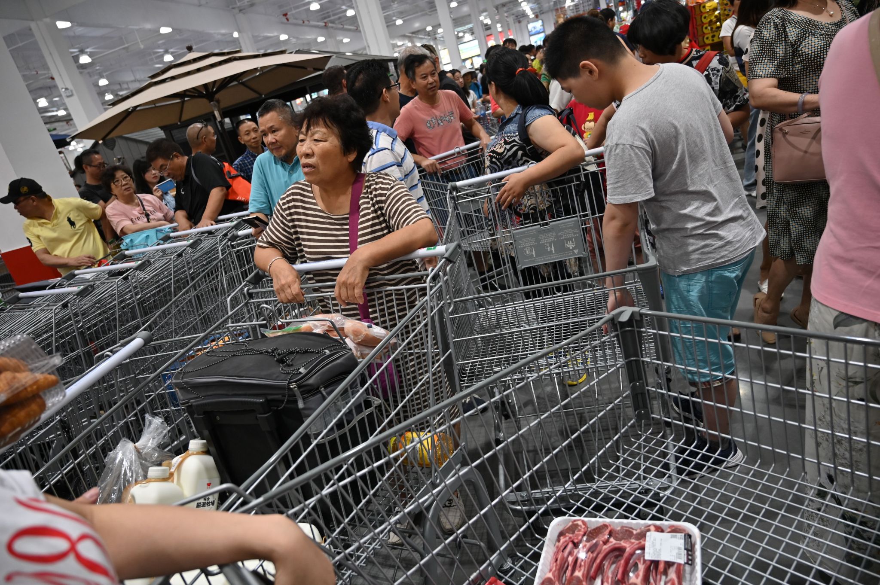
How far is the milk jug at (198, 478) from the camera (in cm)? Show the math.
Endpoints: (189, 442), (216, 509)
Actual size ≈ 25.2 cm
Size in the image = sqrt((216 - 189)^2 + (509 - 442)^2) = 72 px
Focal length ≈ 590 px
Depth = focal length * actual size / size in the image = 590 * 25.2 / 72 = 206.5 cm
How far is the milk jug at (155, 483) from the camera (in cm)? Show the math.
Endpoints: (127, 496), (184, 496)
Actual size ≈ 18.5 cm
Size in the image = 184 - 127 = 57 px
Depth = focal length * actual size / size in the image = 590 * 18.5 / 57 = 191.5 cm
